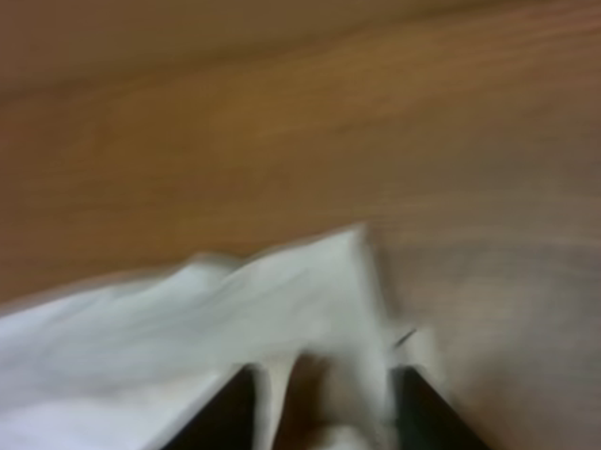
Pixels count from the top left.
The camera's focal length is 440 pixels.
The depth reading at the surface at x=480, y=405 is 19.1 cm.
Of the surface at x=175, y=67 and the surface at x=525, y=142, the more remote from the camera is the surface at x=175, y=67.
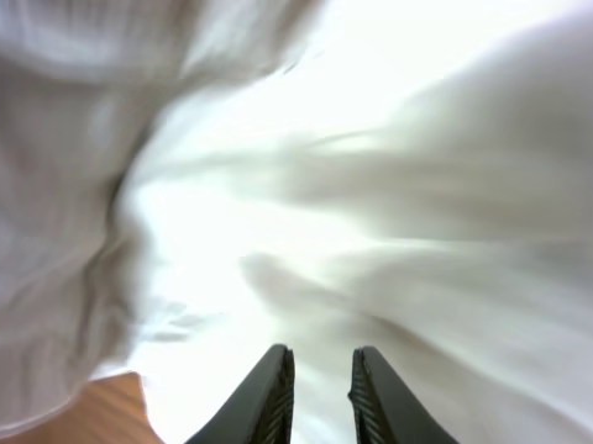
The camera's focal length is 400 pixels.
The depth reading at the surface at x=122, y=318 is 24.5 cm.
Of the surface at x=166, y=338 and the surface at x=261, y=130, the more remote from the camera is the surface at x=166, y=338.
